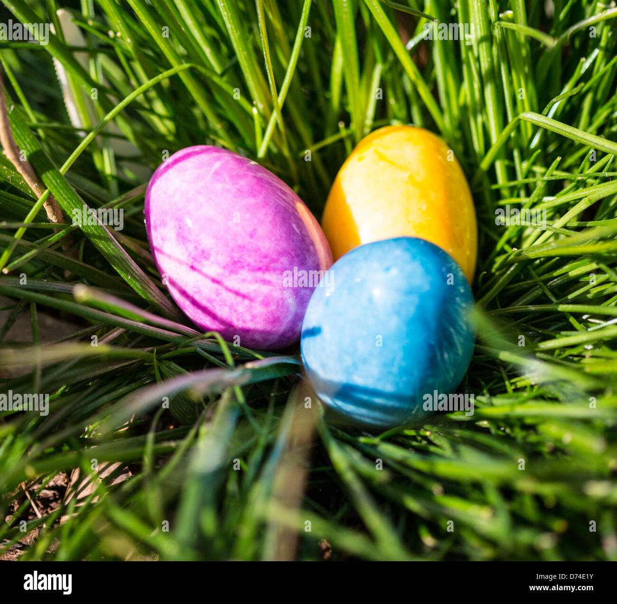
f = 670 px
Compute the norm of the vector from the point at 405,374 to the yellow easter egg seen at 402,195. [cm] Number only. 5.2
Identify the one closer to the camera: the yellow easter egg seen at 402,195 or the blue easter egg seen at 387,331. blue easter egg
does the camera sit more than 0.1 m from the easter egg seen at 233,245 yes
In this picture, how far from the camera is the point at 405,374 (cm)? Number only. 15.7
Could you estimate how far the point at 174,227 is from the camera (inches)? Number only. 6.8
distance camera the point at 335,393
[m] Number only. 0.164
